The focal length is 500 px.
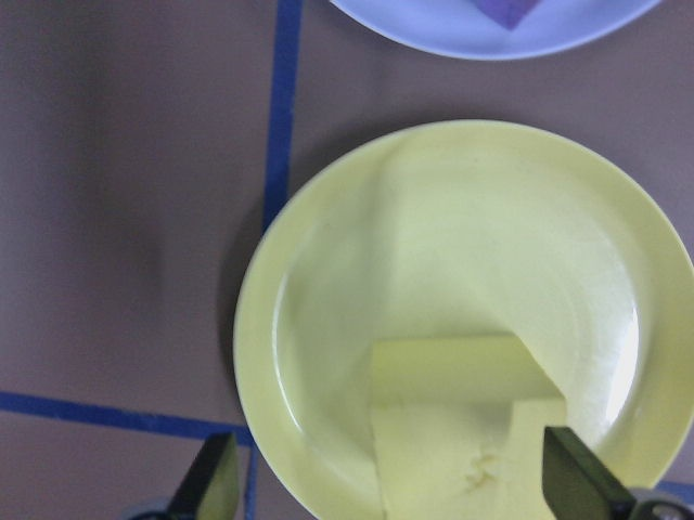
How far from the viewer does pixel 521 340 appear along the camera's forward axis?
0.684 ft

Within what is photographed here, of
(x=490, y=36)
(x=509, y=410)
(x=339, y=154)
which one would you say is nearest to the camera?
(x=509, y=410)

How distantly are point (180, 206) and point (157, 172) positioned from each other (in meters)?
0.017

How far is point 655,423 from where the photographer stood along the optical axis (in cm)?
20.8

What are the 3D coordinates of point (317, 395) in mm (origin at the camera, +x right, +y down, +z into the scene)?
(-15, 61, 223)

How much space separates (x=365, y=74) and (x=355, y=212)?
56 millimetres

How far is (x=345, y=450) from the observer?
0.227 m

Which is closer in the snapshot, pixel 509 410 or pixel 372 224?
pixel 509 410

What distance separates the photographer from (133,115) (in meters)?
0.211

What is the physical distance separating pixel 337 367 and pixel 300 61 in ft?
0.426

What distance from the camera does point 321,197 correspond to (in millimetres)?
203

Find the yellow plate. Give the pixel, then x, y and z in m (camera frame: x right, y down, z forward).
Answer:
[455, 226], at (0.043, -0.013, 0.207)

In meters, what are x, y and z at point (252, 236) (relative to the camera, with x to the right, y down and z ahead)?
(-0.043, -0.010, 0.217)

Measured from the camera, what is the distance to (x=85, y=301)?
0.231m

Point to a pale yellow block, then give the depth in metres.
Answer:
(462, 418), 0.160 metres

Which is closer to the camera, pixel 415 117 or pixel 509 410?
pixel 509 410

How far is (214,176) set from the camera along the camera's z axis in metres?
0.213

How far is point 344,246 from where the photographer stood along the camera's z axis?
0.211 meters

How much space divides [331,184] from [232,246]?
0.053 meters
